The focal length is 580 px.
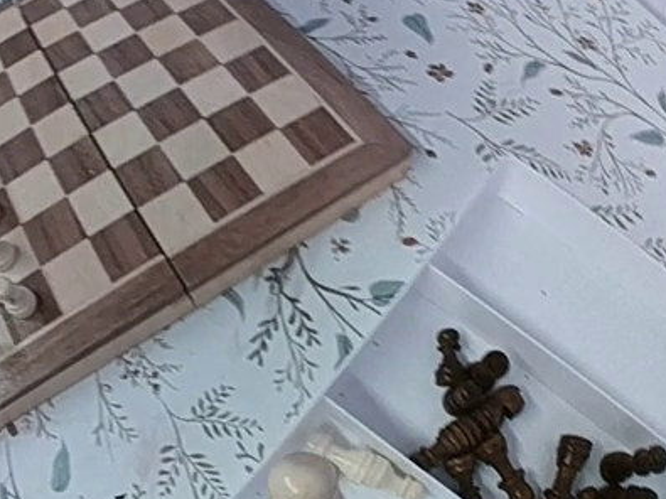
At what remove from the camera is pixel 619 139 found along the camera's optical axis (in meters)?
0.355

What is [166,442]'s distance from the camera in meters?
0.258

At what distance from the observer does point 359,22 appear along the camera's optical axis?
0.385 m

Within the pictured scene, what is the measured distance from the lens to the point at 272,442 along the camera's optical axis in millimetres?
261

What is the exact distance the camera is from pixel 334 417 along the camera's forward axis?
0.814ft

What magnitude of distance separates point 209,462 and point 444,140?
22.6cm

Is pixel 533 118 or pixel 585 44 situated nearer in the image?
pixel 533 118

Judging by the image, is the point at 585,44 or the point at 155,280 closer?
the point at 155,280

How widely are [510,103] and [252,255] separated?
0.662 ft

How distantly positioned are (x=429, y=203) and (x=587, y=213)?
0.089 metres

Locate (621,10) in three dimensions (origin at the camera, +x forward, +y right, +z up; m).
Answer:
(0.418, 0.247, 0.200)

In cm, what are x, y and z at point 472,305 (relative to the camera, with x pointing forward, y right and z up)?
(26.9, 6.7, -2.7)

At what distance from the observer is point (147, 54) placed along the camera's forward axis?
0.330 m

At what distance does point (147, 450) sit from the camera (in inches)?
10.05

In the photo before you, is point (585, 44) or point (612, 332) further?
point (585, 44)

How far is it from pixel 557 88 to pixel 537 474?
0.254 m

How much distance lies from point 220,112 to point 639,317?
0.867 feet

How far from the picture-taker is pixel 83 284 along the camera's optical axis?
263mm

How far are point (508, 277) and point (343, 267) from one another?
0.090 m

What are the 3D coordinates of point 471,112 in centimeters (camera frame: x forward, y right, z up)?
(35.4, 8.9, 8.7)

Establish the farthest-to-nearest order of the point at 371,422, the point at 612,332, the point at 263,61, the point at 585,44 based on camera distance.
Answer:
1. the point at 585,44
2. the point at 263,61
3. the point at 612,332
4. the point at 371,422

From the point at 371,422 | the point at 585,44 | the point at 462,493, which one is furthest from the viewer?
the point at 585,44

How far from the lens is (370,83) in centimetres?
35.9
